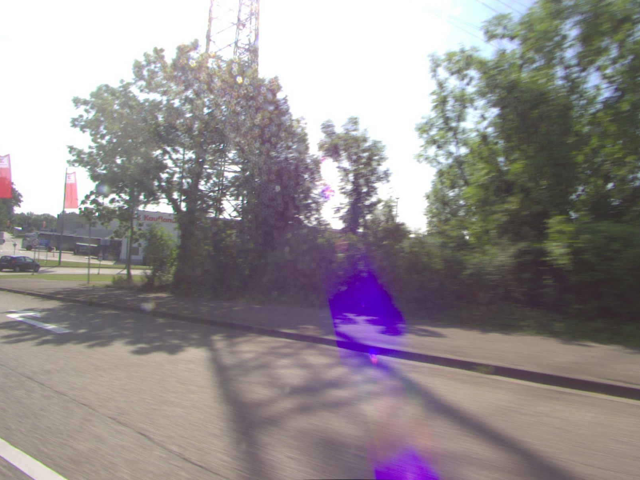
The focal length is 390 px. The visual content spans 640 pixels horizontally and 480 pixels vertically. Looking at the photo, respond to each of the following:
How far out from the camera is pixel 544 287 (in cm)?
690

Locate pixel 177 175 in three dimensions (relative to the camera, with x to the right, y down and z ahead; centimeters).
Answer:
(-476, -210, 1358)

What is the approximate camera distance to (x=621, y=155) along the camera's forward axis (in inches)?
355

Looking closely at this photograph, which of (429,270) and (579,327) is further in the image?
(429,270)

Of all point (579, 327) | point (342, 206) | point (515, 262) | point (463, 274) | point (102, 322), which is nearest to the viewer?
point (579, 327)

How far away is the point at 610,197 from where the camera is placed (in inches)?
419

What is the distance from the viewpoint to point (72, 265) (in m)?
58.1

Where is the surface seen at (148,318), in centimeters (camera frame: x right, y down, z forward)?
(-390, 173, 918)

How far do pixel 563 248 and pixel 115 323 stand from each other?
8933mm

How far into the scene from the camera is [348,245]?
9.93 m

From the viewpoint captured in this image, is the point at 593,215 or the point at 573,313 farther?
the point at 593,215

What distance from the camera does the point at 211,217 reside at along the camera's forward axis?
14.0 metres

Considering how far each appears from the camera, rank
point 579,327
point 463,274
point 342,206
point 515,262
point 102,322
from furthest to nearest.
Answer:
point 342,206 → point 102,322 → point 463,274 → point 515,262 → point 579,327

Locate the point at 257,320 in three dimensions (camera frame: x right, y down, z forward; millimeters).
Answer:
(-1255, 1575, 8026)

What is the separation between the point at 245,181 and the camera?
38.7 ft

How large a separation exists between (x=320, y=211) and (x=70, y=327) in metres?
7.96

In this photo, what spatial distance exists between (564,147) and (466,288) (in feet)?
14.5

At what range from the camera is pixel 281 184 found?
13.1 meters

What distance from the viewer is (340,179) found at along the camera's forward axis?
12390mm

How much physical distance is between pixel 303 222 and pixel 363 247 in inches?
111

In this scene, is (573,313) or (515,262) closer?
(573,313)

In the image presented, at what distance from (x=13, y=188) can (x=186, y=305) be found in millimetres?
44892

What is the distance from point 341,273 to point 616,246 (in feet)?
18.8
